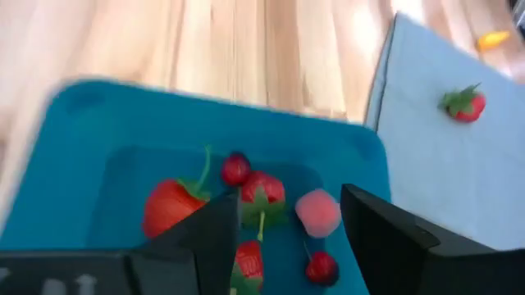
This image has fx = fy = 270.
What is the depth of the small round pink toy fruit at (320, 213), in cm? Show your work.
True size ≈ 3.3 cm
Opposite edges: (309, 192), (330, 233)
Apparent size = sqrt((330 - 309)^2 + (233 - 192)^2) = 46 px
Depth = focal length * true size / apparent size = 270 * 3.3 / 46 = 19.4 cm
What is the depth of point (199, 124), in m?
0.165
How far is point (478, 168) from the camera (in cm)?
27.5
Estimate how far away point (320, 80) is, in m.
0.258
